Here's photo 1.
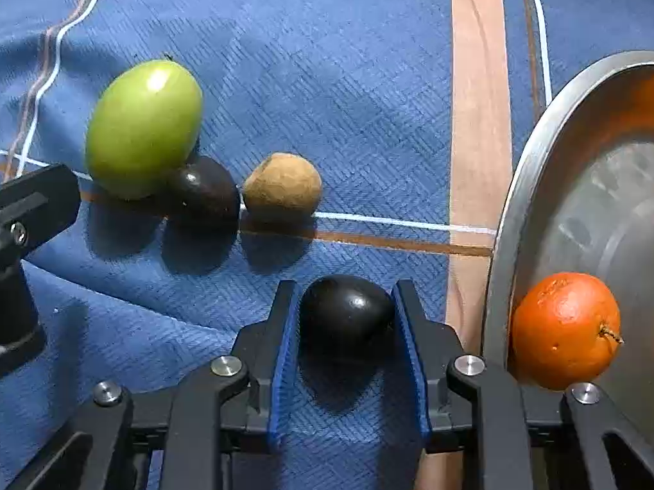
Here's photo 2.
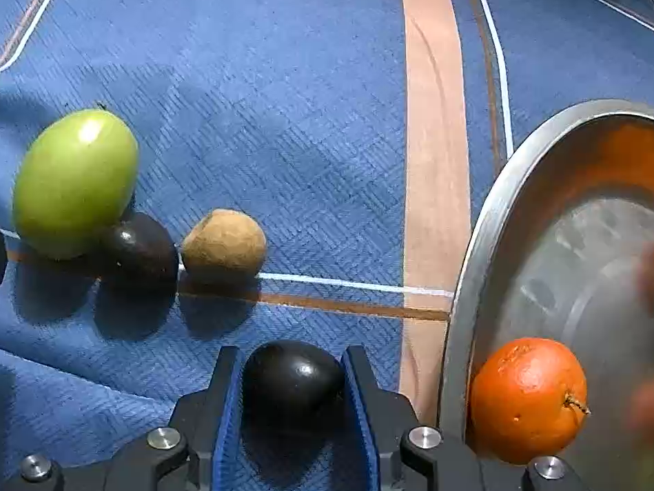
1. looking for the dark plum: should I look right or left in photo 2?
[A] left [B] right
A
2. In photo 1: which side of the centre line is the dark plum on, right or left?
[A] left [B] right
A
